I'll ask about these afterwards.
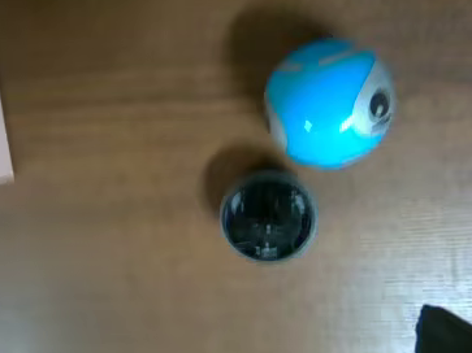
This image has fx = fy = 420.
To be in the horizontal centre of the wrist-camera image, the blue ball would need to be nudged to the left.
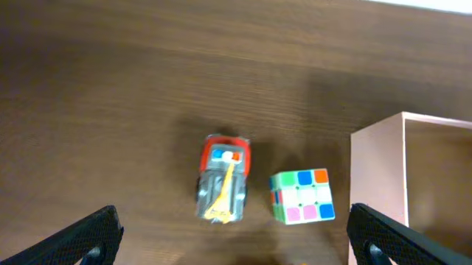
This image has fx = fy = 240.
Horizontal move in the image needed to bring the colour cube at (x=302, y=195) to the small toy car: left.
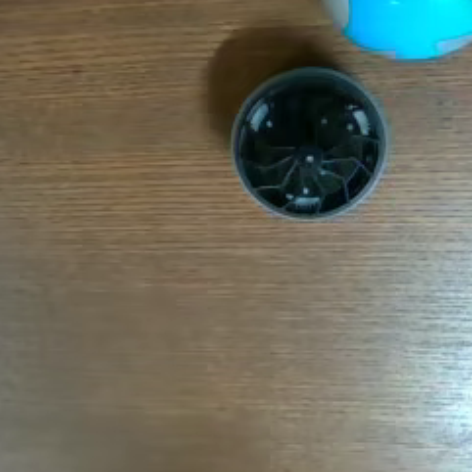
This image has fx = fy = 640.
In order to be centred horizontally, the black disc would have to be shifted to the left.
